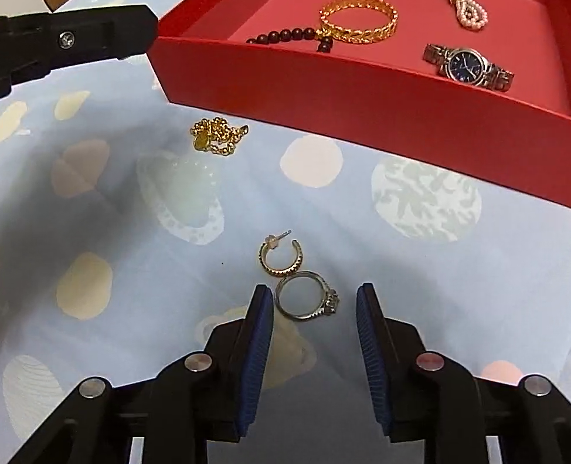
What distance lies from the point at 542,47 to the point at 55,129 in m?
0.36

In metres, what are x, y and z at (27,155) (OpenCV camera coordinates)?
(-0.192, -0.050, 0.212)

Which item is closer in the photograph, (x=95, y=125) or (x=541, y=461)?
(x=541, y=461)

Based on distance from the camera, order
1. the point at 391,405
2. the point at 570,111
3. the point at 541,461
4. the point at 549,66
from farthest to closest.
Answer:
1. the point at 549,66
2. the point at 570,111
3. the point at 391,405
4. the point at 541,461

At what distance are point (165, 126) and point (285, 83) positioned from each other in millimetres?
83

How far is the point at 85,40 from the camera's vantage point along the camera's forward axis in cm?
8.7

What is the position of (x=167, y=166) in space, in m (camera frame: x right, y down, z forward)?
(-0.062, -0.033, 0.180)

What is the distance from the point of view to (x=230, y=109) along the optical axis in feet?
0.60

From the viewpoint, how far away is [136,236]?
16.2cm

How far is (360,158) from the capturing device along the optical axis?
161 mm

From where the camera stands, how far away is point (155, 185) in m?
0.17

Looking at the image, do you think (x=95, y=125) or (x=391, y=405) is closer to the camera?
(x=391, y=405)

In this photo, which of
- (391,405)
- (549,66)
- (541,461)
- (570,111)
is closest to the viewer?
(541,461)

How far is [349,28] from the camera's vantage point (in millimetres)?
216

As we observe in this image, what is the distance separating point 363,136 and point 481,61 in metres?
0.09

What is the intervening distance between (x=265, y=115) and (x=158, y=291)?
0.10 meters

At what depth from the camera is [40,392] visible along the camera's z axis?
0.13 m

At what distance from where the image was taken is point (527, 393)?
0.06 meters

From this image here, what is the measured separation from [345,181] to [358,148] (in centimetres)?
2.0

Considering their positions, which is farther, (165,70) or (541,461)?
(165,70)

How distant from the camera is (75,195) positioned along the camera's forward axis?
18.2cm

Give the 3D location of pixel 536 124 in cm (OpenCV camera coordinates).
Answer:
(9.2, -3.8, 10.5)

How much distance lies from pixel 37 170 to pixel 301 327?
20.3 cm
